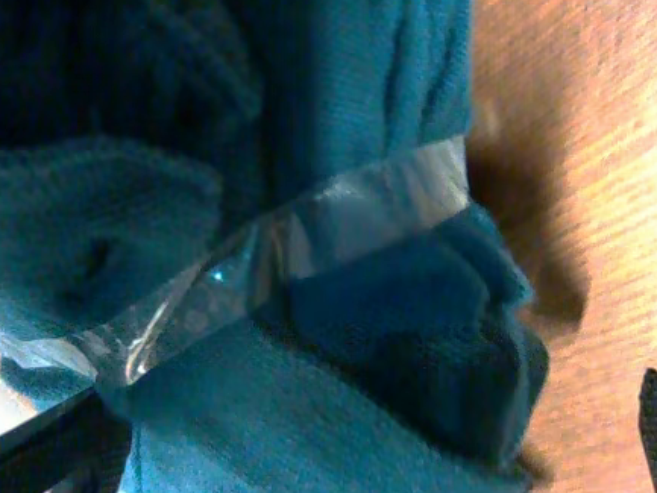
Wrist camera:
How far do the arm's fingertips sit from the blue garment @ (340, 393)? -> ~1.1cm
